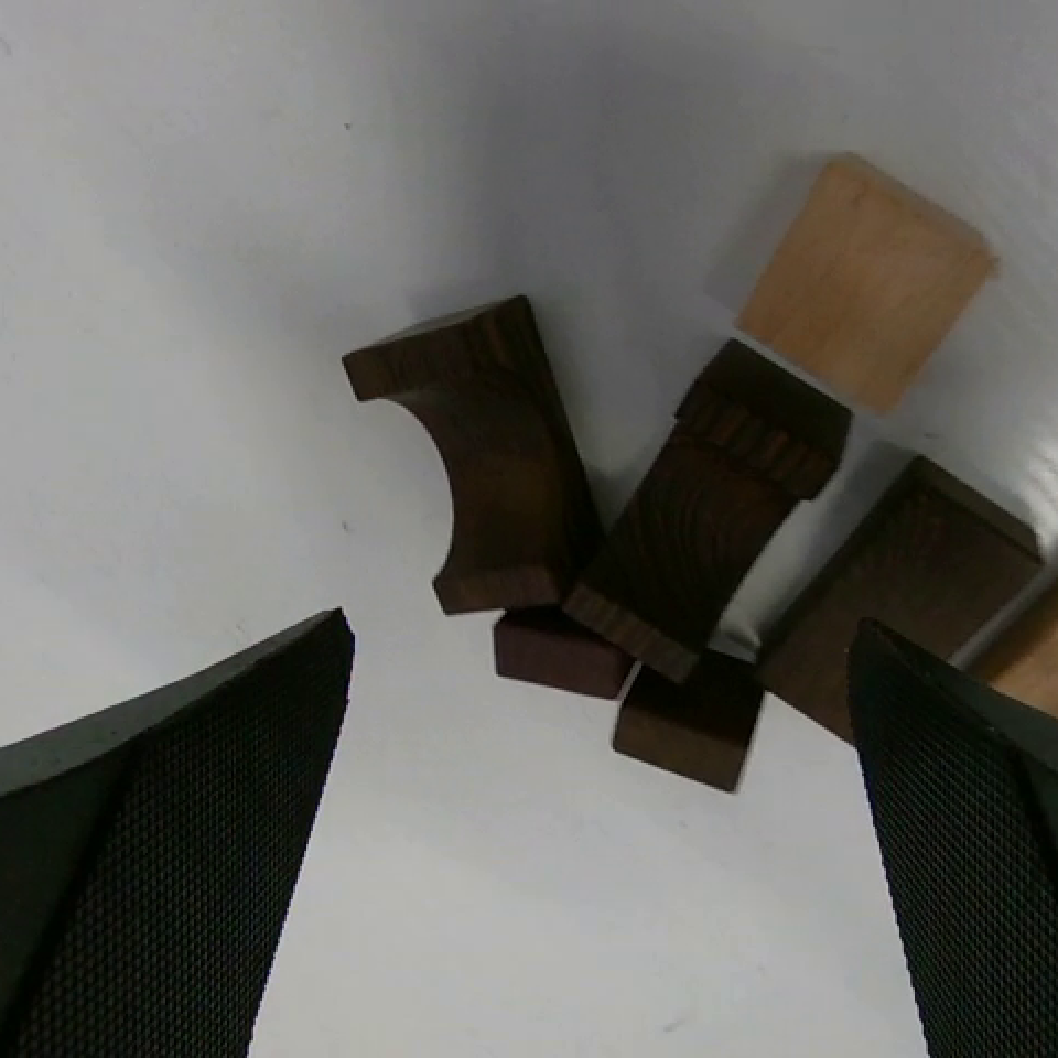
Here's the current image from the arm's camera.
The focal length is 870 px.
1. Robot gripper fingers open to 3 inches: is the dark block at pixel (693, 728) too wide to fit between them? Answer yes or no.
no
2. Which side of the image would the light tan block at pixel (876, 270) move toward on its way to the dark block at pixel (693, 728), the left or the right?
left
3. For grasp planning: is the width of the light tan block at pixel (876, 270) less than 0.6 inches? Answer yes or no.
no
4. On the screen, which way vertically is the dark block at pixel (693, 728) from the light tan block at pixel (876, 270)? Up or down?
down
